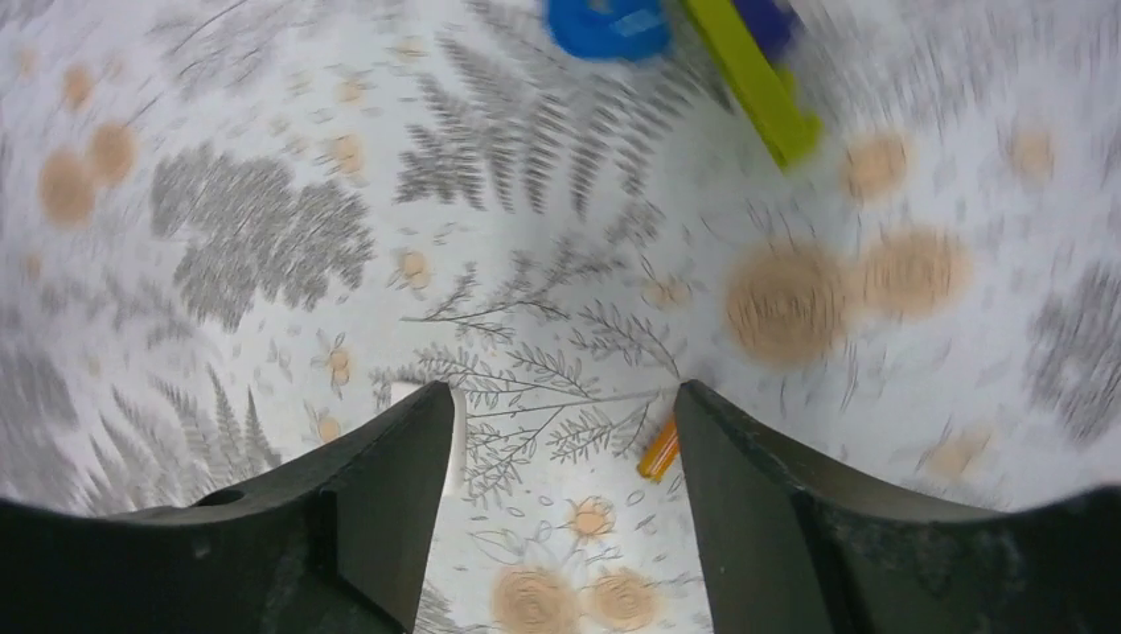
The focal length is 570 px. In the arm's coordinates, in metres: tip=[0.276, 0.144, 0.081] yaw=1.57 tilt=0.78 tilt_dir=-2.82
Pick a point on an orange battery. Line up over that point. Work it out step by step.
Orange battery: at (656, 462)
Spot straight below the gripper: (626, 340)
Error right in the picture ≈ 0.014 m
Error up in the picture ≈ -0.046 m
Picture right, in the arm's axes = (cos(yaw), sin(yaw)) = (cos(1.57), sin(1.57)) = (0.001, 1.000)
Picture up, in the arm's axes = (-sin(yaw), cos(yaw)) = (-1.000, 0.001)
Move = error right × picture right + error up × picture up = 0.014 × (0.001, 1.000) + (-0.046) × (-1.000, 0.001) = (0.046, 0.014) m
Target = tip + move = (0.276, 0.144) + (0.046, 0.014) = (0.322, 0.158) m
Distance to move = √(0.046² + 0.014²) = 0.048 m
Lined up before the move (within 0.02 m)? 0.048 ≥ 0.02, so no
